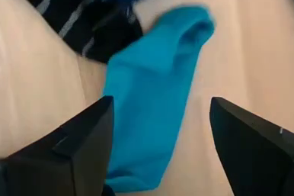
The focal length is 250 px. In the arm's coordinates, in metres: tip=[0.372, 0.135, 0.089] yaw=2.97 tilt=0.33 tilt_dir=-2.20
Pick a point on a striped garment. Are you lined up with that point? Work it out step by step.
Striped garment: at (70, 9)
Going straight down, the gripper lands at: (142, 85)
Error right in the picture ≈ -0.051 m
Error up in the picture ≈ 0.055 m
Picture right, in the arm's axes = (cos(yaw), sin(yaw)) = (cos(2.97), sin(2.97)) = (-0.985, 0.171)
Picture up, in the arm's axes = (-sin(yaw), cos(yaw)) = (-0.171, -0.985)
Move = error right · picture right + error up · picture up = -0.051 · (-0.985, 0.171) + 0.055 · (-0.171, -0.985) = (0.041, -0.063) m
Goal = tip + move = (0.372, 0.135) + (0.041, -0.063) = (0.413, 0.072) m
Length of the move = √(0.041² + (-0.063)²) = 0.075 m
Lined up (within 0.02 m)? 0.075 ≥ 0.02, so no
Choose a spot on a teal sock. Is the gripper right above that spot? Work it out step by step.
Teal sock: at (154, 108)
Going straight down, the gripper lands at: (142, 85)
Error right in the picture ≈ 0.009 m
Error up in the picture ≈ -0.019 m
Picture right, in the arm's axes = (cos(yaw), sin(yaw)) = (cos(2.97), sin(2.97)) = (-0.985, 0.171)
Picture up, in the arm's axes = (-sin(yaw), cos(yaw)) = (-0.171, -0.985)
Move = error right · picture right + error up · picture up = 0.009 · (-0.985, 0.171) + (-0.019) · (-0.171, -0.985) = (-0.006, 0.020) m
Goal = tip + move = (0.372, 0.135) + (-0.006, 0.020) = (0.366, 0.155) m
Length of the move = √((-0.006)² + 0.020²) = 0.021 m
Lined up (within 0.02 m)? 0.021 ≥ 0.02, so no
